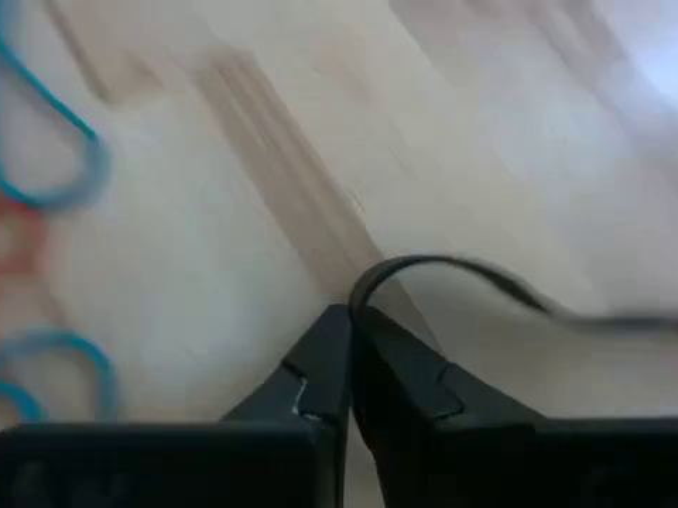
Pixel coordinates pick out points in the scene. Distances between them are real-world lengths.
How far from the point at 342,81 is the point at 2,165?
94mm

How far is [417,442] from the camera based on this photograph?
0.068 metres

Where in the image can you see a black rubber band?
(534, 299)

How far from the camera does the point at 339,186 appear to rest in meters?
0.124

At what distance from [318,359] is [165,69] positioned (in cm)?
9.7

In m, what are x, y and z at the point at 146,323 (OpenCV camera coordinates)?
(-0.047, 0.017, 0.110)

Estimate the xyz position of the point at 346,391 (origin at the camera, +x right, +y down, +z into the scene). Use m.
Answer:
(0.001, 0.021, 0.069)

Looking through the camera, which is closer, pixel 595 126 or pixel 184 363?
pixel 184 363

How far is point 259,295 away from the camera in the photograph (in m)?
0.115

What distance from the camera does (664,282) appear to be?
0.417 feet

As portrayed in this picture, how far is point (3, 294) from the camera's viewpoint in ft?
0.353

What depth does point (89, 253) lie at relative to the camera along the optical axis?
4.42 inches

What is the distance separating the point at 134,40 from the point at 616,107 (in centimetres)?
14.2

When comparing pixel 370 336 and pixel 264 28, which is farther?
pixel 264 28

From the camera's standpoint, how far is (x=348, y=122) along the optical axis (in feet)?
0.422

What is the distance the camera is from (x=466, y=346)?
0.385 feet

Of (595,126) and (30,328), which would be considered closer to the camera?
(30,328)

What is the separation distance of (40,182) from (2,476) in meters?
0.104
